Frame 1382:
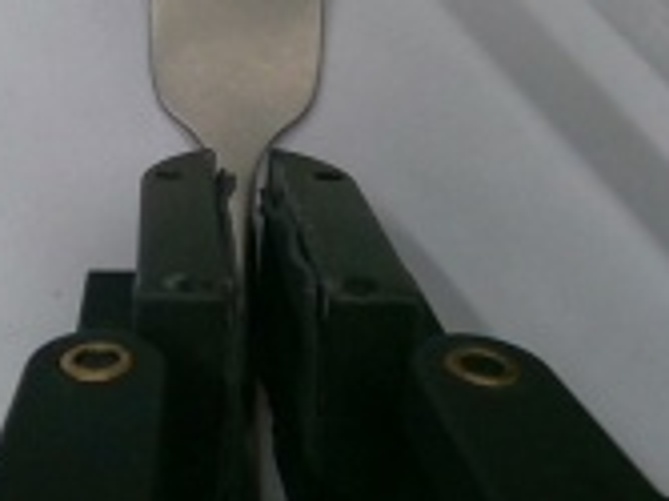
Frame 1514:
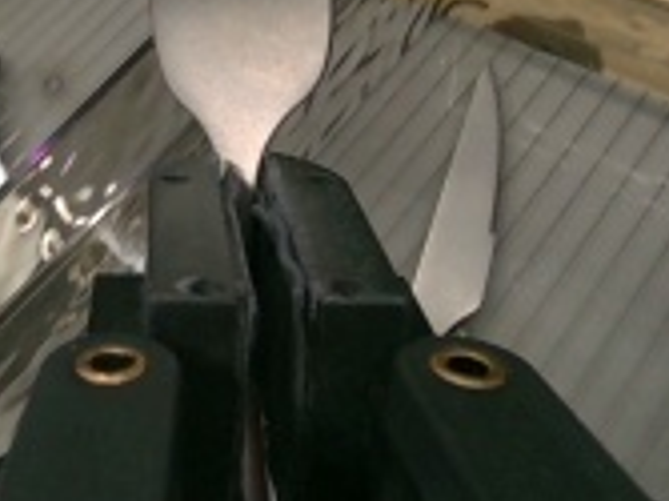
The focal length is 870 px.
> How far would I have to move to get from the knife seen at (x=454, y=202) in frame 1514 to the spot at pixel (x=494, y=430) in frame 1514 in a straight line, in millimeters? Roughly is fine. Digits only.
237
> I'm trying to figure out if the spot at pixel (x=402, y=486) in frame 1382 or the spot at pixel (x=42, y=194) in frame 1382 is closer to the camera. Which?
spot at pixel (x=402, y=486) in frame 1382
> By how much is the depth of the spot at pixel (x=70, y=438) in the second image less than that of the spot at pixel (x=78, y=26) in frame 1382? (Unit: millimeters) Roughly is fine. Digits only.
53
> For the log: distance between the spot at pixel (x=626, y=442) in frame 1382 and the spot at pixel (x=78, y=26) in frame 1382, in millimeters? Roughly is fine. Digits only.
86
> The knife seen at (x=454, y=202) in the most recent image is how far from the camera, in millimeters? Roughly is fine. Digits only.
301
